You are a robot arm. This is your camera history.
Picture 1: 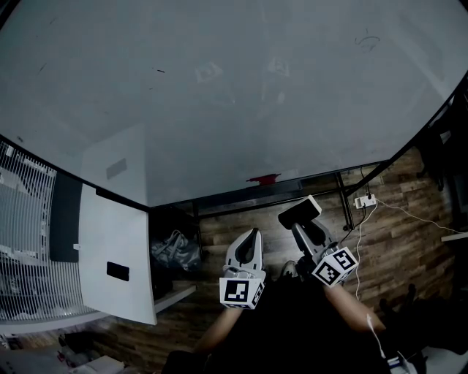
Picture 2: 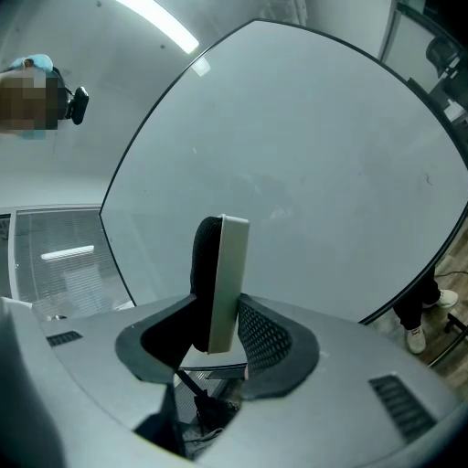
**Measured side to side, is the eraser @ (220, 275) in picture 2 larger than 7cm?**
no

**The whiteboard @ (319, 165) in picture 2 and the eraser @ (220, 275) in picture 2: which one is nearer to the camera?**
eraser

